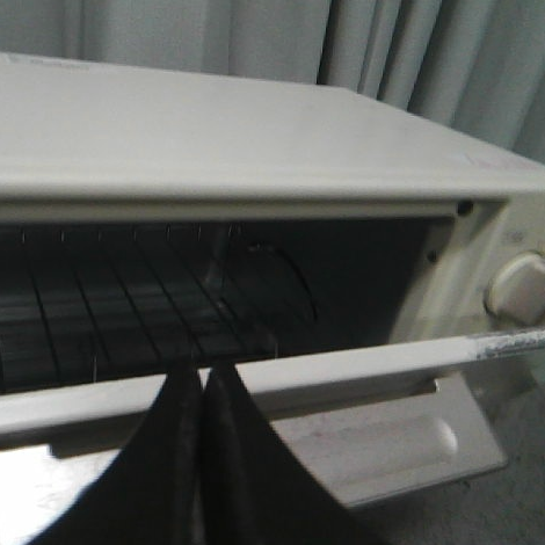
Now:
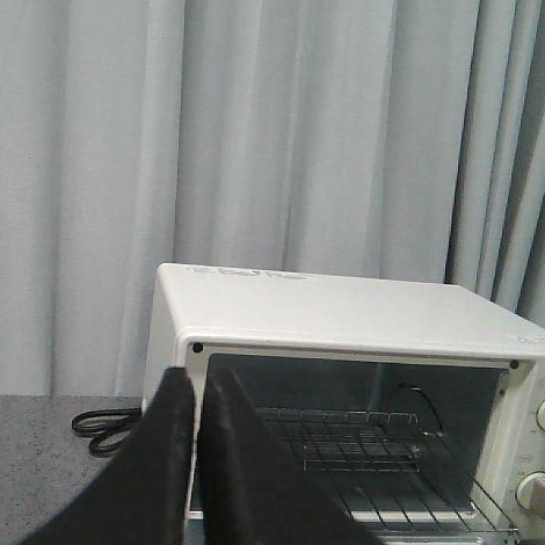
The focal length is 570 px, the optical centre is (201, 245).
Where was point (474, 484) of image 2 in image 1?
hidden
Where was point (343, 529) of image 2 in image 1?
on the gripper
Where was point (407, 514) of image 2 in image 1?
hidden
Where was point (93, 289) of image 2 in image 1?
out of view
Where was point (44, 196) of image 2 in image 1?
out of view
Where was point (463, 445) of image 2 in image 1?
[352, 343]
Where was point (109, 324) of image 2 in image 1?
out of view
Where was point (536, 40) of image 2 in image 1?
out of view
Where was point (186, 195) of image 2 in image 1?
out of view
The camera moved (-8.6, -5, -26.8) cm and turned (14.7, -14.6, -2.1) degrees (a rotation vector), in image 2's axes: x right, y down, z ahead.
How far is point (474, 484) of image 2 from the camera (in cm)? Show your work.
Match in image 1: hidden, so can't triangulate
Depth ≈ 50.6 cm
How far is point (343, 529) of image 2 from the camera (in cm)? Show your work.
Match in image 1: it moves with the camera, so can't triangulate
Depth ≈ 6.3 cm
